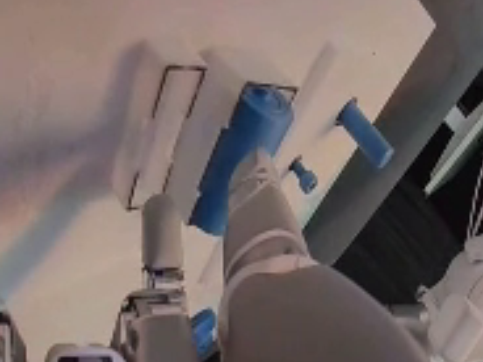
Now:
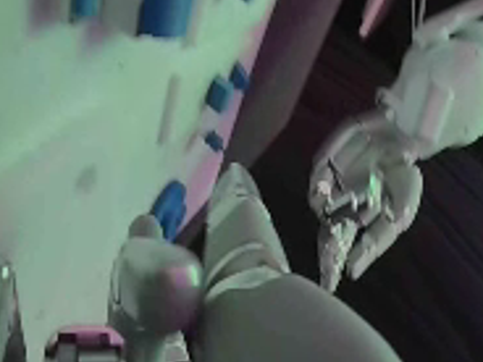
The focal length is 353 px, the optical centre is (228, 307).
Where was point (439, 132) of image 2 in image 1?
[467, 353]
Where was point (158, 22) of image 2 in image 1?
[208, 220]
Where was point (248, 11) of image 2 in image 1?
[309, 187]
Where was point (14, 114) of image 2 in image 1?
[64, 259]
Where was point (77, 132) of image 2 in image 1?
[120, 276]
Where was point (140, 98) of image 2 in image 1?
[187, 251]
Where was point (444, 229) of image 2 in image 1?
out of view
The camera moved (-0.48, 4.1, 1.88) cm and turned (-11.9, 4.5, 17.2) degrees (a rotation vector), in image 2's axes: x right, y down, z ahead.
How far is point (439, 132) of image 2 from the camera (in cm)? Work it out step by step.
Match in image 1: (467, 353)
Lens distortion: too large to triangulate
Depth by eye ≈ 29.1 cm
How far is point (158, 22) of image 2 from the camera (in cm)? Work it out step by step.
Match in image 1: (208, 220)
Lens distortion: too large to triangulate
Depth by eye ≈ 13.4 cm
